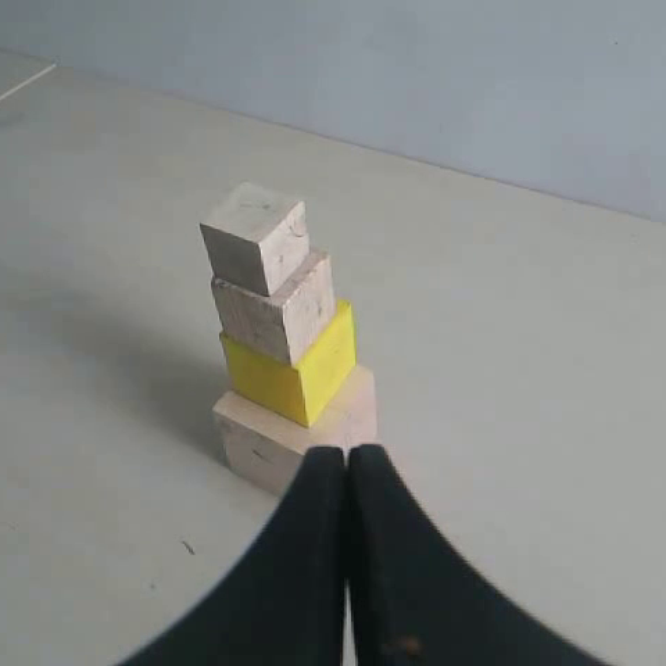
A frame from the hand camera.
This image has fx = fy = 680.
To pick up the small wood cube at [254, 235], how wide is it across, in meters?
It's about 0.057 meters across.
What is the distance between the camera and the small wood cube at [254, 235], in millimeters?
Roughly 341 millimeters.
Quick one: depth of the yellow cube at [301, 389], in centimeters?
I'd say 40.7 centimeters.
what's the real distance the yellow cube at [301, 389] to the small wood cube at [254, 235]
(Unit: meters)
roughly 0.110 meters
